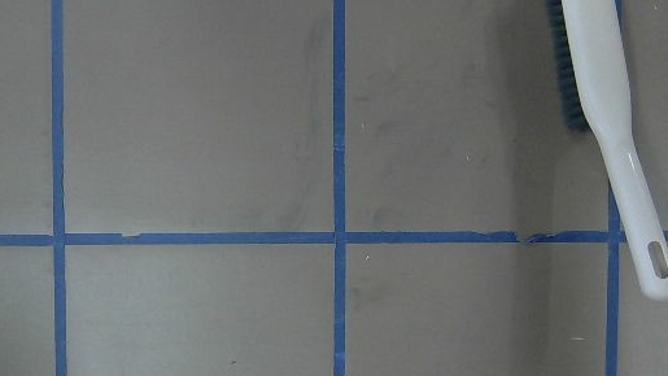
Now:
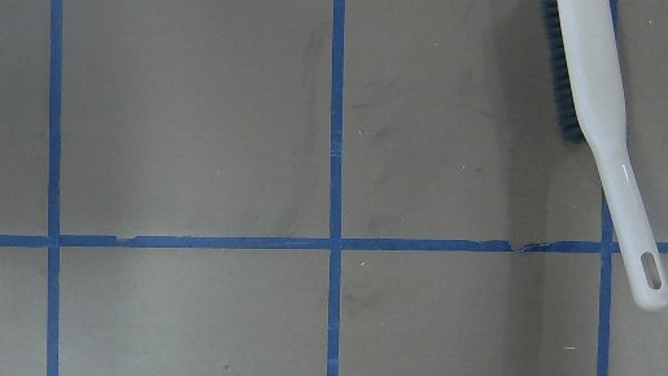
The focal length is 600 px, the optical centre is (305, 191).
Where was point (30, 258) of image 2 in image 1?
[36, 257]
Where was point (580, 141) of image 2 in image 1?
[585, 130]
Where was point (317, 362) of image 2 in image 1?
[323, 356]
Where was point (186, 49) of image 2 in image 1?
[186, 46]
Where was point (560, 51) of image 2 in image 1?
[564, 39]
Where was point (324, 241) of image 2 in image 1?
[329, 235]
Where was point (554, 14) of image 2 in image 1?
[557, 2]
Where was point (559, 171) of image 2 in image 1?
[565, 161]
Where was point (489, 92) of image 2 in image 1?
[492, 82]
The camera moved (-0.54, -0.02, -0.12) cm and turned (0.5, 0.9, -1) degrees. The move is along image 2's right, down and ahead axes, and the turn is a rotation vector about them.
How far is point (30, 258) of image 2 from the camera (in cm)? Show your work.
Match in image 1: (36, 257)
Lens distortion: small
With the camera's turn undone = (36, 257) rotated by (-0.5, -0.9, 1) degrees = (23, 258)
Disparity in x = 23 − 30 = -7 px, too small to triangulate
Depth ≈ 52.3 cm
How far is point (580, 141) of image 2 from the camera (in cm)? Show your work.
Match in image 1: (585, 130)
Lens distortion: small
With the camera's turn undone = (585, 130) rotated by (-0.5, -0.9, 1) degrees = (574, 140)
Disparity in x = 574 − 580 = -6 px, too small to triangulate
Depth ≈ 52.5 cm
